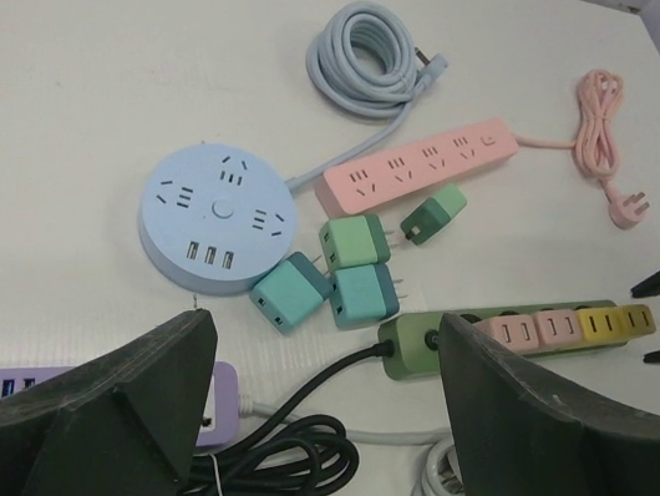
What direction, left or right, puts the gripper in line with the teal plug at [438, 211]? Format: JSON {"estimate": "right"}
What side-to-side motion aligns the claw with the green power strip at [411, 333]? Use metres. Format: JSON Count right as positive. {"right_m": 0.056}
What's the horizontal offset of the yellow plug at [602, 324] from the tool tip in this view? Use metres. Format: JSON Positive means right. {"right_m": 0.206}
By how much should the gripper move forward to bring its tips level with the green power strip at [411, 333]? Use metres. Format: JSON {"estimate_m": 0.109}
